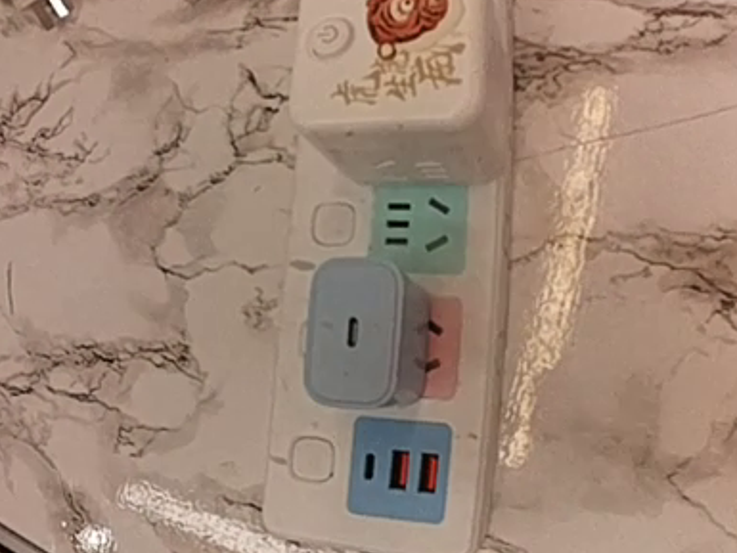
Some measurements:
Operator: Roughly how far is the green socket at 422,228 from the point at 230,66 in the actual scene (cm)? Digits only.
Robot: 13.8
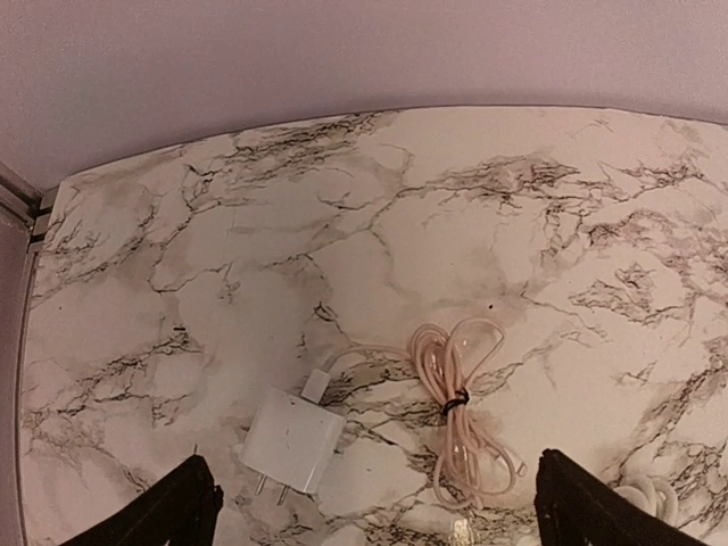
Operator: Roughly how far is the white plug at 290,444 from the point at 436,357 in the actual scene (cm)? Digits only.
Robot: 8.7
